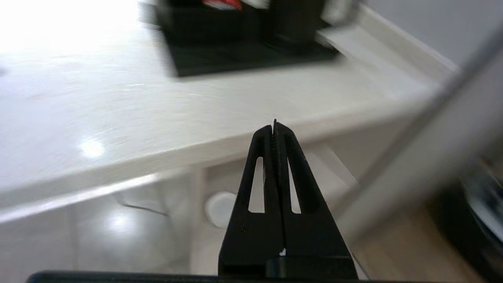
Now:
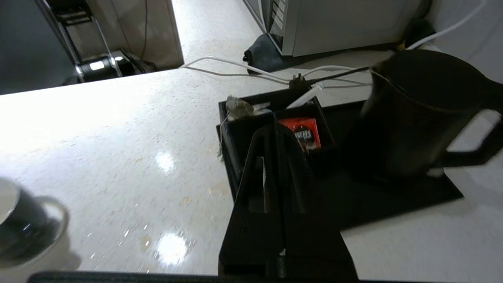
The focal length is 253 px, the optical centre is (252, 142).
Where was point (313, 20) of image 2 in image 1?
out of view
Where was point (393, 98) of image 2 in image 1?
out of view
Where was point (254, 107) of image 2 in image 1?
out of view
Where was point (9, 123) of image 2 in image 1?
out of view
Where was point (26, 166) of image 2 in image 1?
out of view
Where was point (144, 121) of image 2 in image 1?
out of view
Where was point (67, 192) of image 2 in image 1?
out of view
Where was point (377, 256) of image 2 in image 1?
[286, 74]
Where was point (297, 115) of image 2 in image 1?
out of view
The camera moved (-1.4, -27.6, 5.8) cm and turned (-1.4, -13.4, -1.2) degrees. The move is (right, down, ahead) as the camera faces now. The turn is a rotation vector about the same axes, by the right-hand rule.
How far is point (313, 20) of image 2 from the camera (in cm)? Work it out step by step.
Match in image 1: out of view, so can't triangulate
Estimated depth ≈ 53.1 cm
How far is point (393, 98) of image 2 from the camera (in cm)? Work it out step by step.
Match in image 1: out of view, so can't triangulate
Estimated depth ≈ 30.5 cm
